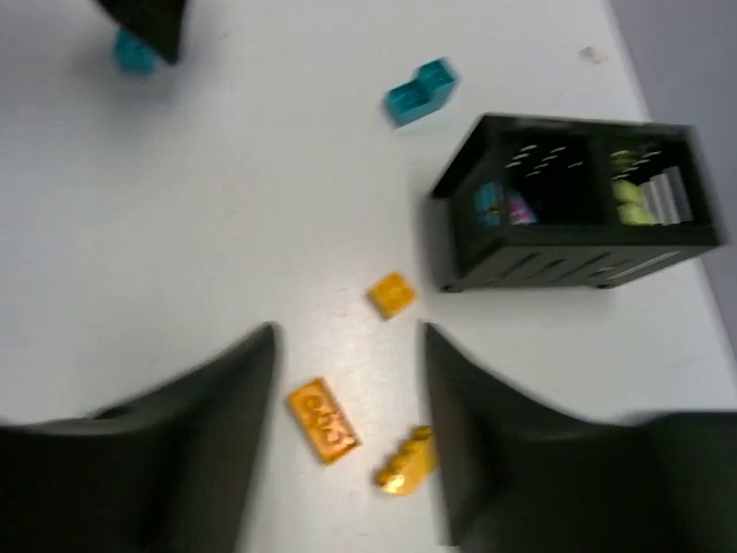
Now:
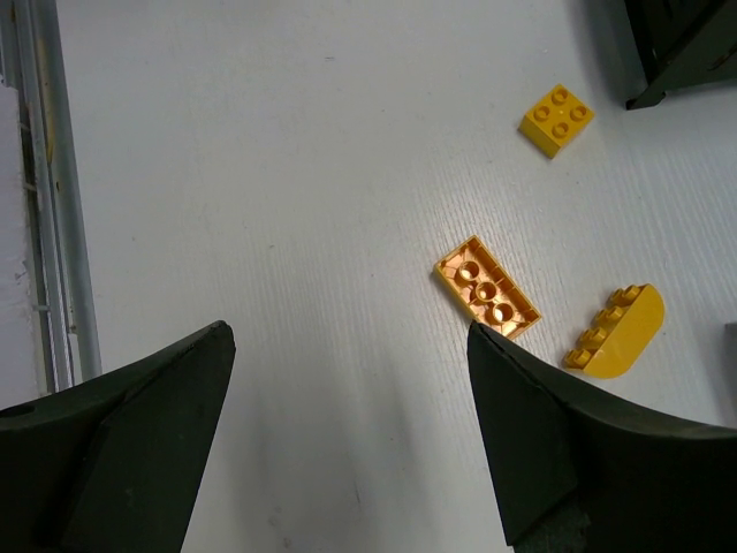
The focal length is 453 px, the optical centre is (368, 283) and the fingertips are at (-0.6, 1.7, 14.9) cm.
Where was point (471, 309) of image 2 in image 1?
[311, 432]
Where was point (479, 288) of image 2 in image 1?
[320, 416]
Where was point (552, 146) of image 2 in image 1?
[388, 312]
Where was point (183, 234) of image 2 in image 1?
[76, 337]
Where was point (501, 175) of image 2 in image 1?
[349, 327]
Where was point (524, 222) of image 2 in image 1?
[361, 366]
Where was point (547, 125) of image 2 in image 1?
[384, 297]
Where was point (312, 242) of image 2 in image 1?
[191, 361]
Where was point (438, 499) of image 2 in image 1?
out of view
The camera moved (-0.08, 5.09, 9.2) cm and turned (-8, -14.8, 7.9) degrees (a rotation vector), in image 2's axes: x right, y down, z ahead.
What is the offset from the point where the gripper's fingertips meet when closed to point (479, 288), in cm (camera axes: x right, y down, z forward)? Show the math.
In image 1: (320, 416)
Lens distortion: small
Without the rotation = (320, 416) rotated by (8, 14.8, -7.9) degrees = (451, 348)
Shift in y = 348 - 288 = 60 px
Pixels from centre = 348 - 283 = 65 px
Depth = (focal length × move down - pixels from centre × move ahead) / shift = (453 × 5.09 - 65 × 9.2) / 60 = (2305.77 - 598) / 60 = 1707.77 / 60 = 28.5 cm
Right of the camera = (x - centre x) × depth / focal length = (479 - 368) × 28.5 / 453 = 7.0 cm
Down from the camera = (y - centre y) × depth / focal length = (288 - 283) × 28.5 / 453 = 0.3 cm
Offset = (right, down, depth) - fingertips = (7.0, 0.3, 28.5) - (-0.6, 1.7, 14.9) = (7.6, -1.4, 13.6) cm
Between the fingers? no
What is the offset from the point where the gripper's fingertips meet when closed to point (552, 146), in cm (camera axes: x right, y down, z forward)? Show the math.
In image 1: (388, 312)
Lens distortion: small
Without the rotation = (388, 312) rotated by (8, 14.8, -7.9) degrees = (509, 237)
Shift in y = 237 - 146 = 91 px
Pixels from centre = 237 - 283 = -46 px
Depth = (focal length × move down - pixels from centre × move ahead) / shift = (453 × 5.09 - (-46) × 9.2) / 91 = (2305.77 - (-423.2)) / 91 = 2728.97 / 91 = 30.0 cm
Right of the camera = (x - centre x) × depth / focal length = (552 - 368) × 30.0 / 453 = 12.2 cm
Down from the camera = (y - centre y) × depth / focal length = (146 - 283) × 30.0 / 453 = -9.1 cm
Offset = (right, down, depth) - fingertips = (12.2, -9.1, 30.0) - (-0.6, 1.7, 14.9) = (12.8, -10.8, 15.1) cm
Between the fingers? no
